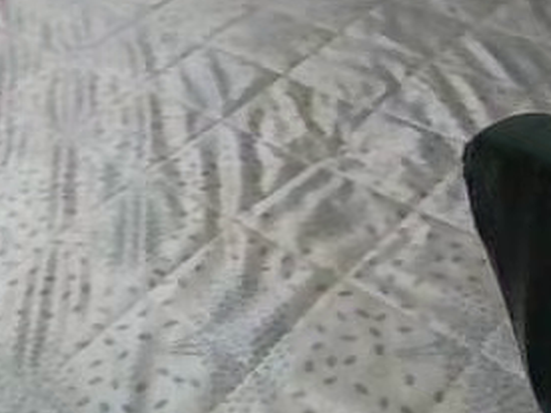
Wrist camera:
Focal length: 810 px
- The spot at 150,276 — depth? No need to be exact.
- 59 cm
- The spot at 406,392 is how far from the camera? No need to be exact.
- 53 cm
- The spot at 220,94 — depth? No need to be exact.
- 75 cm
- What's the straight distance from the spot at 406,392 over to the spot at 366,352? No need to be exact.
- 4 cm
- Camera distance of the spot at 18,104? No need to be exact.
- 74 cm
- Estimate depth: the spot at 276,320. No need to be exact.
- 57 cm
